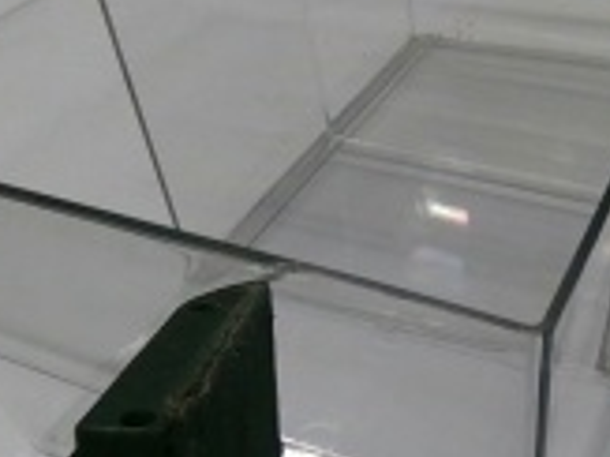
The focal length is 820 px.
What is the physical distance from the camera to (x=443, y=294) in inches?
9.93

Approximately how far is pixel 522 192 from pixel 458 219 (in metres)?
0.03

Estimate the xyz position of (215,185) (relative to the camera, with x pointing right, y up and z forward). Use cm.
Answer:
(-2.7, 1.3, 26.8)

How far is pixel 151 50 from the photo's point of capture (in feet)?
0.77

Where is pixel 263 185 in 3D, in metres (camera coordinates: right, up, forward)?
(-0.013, 0.014, 0.285)

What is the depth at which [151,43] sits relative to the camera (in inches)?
9.14

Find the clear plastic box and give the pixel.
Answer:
(394,241)

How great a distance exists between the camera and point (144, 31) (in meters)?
0.23

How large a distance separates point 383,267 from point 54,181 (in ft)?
0.34

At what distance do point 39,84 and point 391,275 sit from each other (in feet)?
0.38

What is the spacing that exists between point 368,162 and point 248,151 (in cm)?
6.2

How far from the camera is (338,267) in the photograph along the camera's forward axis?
272 millimetres

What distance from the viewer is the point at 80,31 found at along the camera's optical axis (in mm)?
224

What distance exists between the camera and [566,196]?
0.934ft

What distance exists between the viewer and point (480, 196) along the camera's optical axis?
0.959ft
